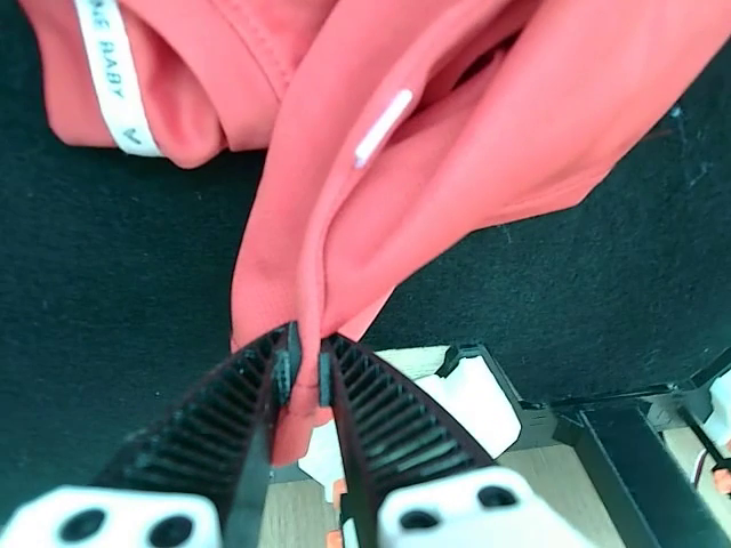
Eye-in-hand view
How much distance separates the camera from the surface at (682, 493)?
24.5 cm
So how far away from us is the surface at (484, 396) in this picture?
25.6 cm
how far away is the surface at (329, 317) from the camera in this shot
13.4 cm
